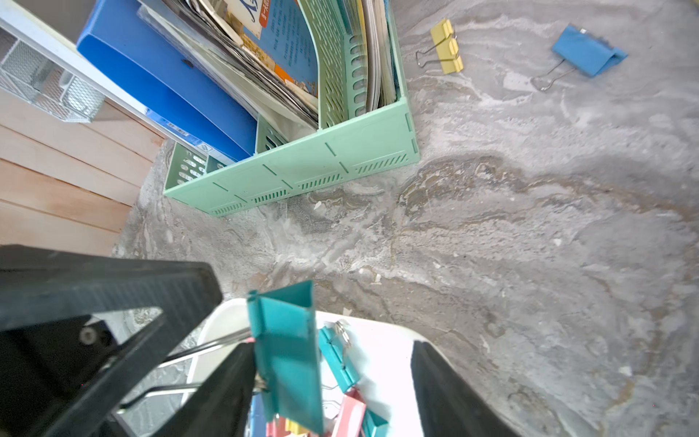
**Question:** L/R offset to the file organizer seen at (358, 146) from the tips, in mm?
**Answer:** 21mm to the right

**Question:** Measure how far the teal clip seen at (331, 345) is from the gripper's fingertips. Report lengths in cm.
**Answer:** 14.2cm

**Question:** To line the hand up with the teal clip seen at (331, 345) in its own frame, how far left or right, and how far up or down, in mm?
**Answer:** 5mm to the left and 111mm down

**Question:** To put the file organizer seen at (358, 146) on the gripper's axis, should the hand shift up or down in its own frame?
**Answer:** up

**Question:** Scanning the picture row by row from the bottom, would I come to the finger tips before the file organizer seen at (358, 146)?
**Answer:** yes

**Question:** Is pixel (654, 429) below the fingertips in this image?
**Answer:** yes

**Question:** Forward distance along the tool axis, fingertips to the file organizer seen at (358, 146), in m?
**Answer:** 0.195m

